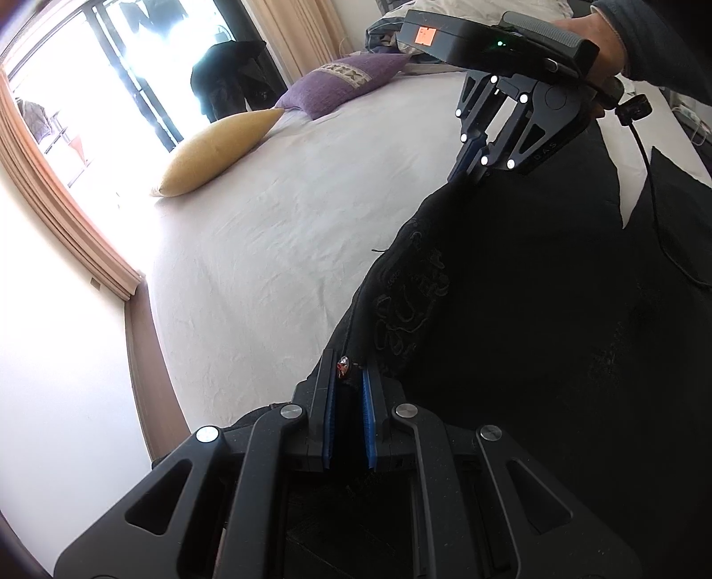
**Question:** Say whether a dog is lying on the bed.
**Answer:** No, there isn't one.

**Question:** Now determine: the spot at pixel (425,415) or the dark garment at (231,75), which is farther from the camera? Tell me briefly.
**Answer:** The dark garment at (231,75), by depth.

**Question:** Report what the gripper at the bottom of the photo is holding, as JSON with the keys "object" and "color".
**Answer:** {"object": "fabric", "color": "black"}

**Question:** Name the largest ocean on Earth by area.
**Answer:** The Pacific Ocean

**Question:** Along the viewing direction, how far away is the purple pillow at (342,85)? Tell me briefly.
**Answer:** Close to 31.6 inches.

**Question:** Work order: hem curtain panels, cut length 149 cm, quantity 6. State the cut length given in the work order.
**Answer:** 149 cm

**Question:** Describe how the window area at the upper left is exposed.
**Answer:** Very bright and overexposed

